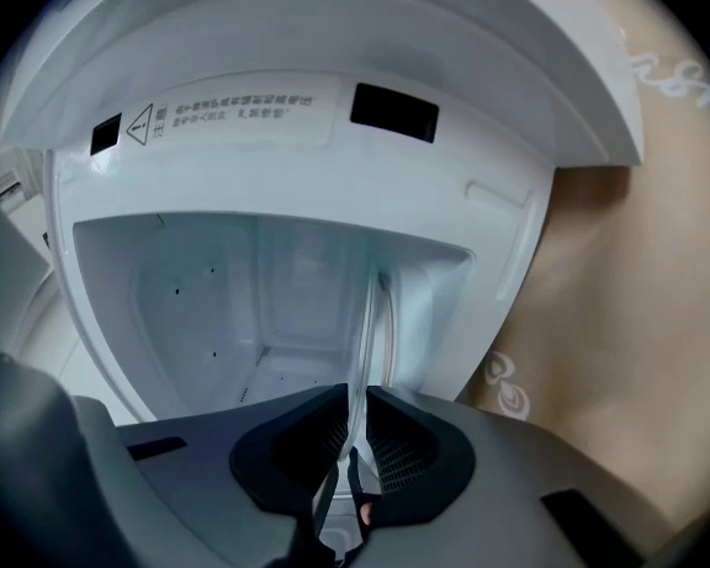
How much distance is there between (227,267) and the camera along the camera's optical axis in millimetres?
224

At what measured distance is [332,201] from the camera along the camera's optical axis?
66mm

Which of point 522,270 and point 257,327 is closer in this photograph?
point 522,270

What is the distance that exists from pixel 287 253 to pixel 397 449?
1.006ft

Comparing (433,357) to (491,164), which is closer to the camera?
(491,164)

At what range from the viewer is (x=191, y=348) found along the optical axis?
16.8 centimetres

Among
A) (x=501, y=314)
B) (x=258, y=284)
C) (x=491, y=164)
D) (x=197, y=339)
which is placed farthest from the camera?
(x=258, y=284)

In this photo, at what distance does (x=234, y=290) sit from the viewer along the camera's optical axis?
26.4cm

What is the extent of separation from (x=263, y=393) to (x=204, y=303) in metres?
0.18

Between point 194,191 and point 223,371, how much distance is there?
26.8 cm

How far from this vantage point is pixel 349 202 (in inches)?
2.59

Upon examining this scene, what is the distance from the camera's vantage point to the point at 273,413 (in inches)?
2.50

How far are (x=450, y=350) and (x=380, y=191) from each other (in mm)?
89

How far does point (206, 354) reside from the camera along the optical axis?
190 millimetres

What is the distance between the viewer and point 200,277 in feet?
0.59

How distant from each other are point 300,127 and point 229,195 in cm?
3.7

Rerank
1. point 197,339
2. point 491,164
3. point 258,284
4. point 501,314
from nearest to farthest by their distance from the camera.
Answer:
point 491,164 < point 501,314 < point 197,339 < point 258,284

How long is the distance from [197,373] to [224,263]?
0.14 metres

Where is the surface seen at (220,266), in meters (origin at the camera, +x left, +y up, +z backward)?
(0.173, 0.024, -0.209)

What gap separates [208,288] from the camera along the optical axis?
19.5cm

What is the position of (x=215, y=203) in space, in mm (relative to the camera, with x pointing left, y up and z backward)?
(58, 34, -64)

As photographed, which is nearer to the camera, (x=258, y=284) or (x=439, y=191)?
(x=439, y=191)

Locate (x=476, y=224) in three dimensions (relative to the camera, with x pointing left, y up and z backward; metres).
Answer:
(-0.050, 0.025, -0.068)
